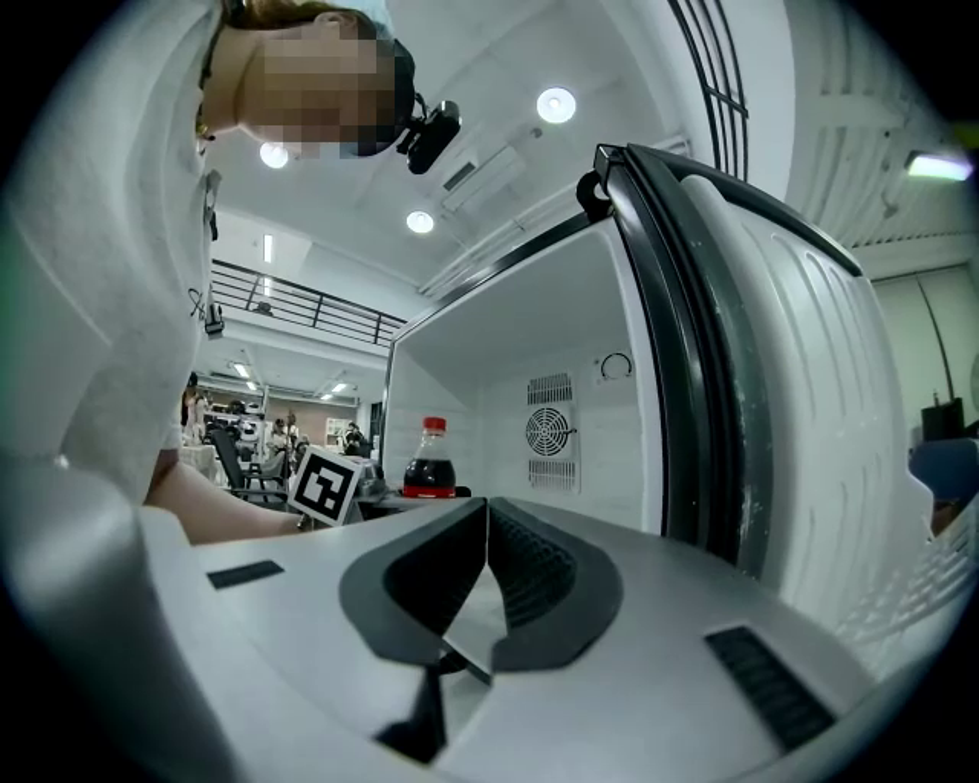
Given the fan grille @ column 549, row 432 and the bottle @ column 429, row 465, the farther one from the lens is the fan grille.
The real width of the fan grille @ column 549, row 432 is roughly 7.4 centimeters.
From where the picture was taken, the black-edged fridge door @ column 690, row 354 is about 7.6 centimeters away.
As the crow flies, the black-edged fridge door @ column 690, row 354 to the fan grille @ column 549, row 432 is 31.8 centimeters.
